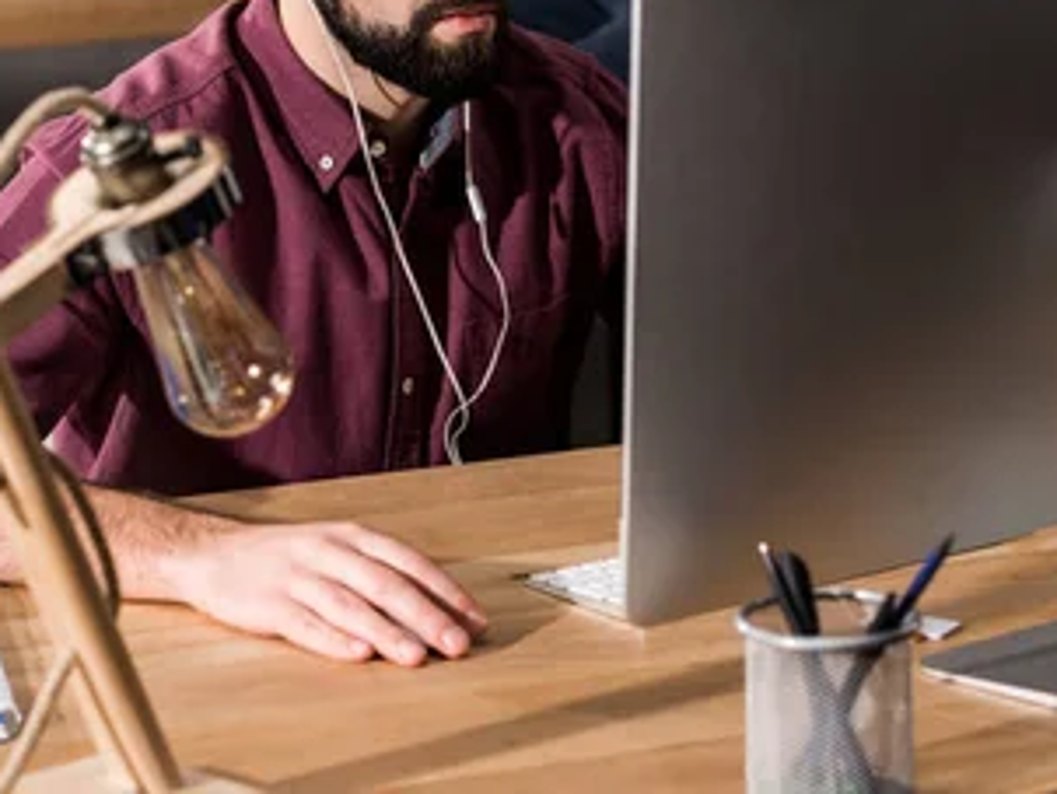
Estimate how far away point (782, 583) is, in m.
1.420
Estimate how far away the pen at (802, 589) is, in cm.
142.2
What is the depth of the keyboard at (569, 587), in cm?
177.5
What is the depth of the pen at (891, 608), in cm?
141.5
